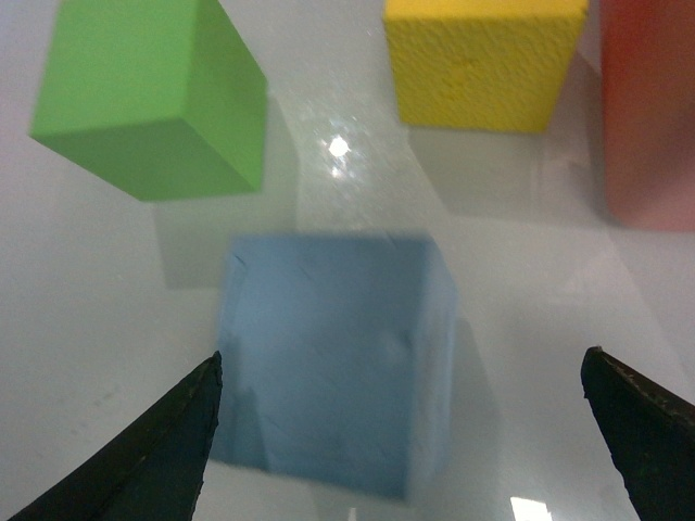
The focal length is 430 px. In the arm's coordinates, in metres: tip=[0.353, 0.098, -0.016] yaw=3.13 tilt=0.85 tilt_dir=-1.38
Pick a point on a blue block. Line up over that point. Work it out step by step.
Blue block: at (339, 325)
Going straight down, the gripper lands at: (382, 363)
Offset right in the picture ≈ -0.011 m
Offset up in the picture ≈ 0.009 m
Picture right, in the arm's axes = (cos(yaw), sin(yaw)) = (cos(3.13), sin(3.13)) = (-1.000, 0.012)
Picture up, in the arm's axes = (-sin(yaw), cos(yaw)) = (-0.012, -1.000)
Move = offset right × picture right + offset up × picture up = -0.011 × (-1.000, 0.012) + 0.009 × (-0.012, -1.000) = (0.011, -0.009) m
New position = tip + move = (0.353, 0.098) + (0.011, -0.009) = (0.364, 0.089) m
Distance to move = √(0.011² + (-0.009)²) = 0.014 m
Lined up already (within 0.02 m)? 0.014 < 0.02, so yes
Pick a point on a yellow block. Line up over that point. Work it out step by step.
Yellow block: at (479, 64)
Going straight down, the gripper lands at: (382, 363)
Offset right in the picture ≈ 0.030 m
Offset up in the picture ≈ 0.101 m
Picture right, in the arm's axes = (cos(yaw), sin(yaw)) = (cos(3.13), sin(3.13)) = (-1.000, 0.012)
Picture up, in the arm's axes = (-sin(yaw), cos(yaw)) = (-0.012, -1.000)
Move = offset right × picture right + offset up × picture up = 0.030 × (-1.000, 0.012) + 0.101 × (-0.012, -1.000) = (-0.031, -0.101) m
New position = tip + move = (0.353, 0.098) + (-0.031, -0.101) = (0.322, -0.003) m
Distance to move = √((-0.031)² + (-0.101)²) = 0.106 m
Lined up already (within 0.02 m)? 0.106 ≥ 0.02, so no
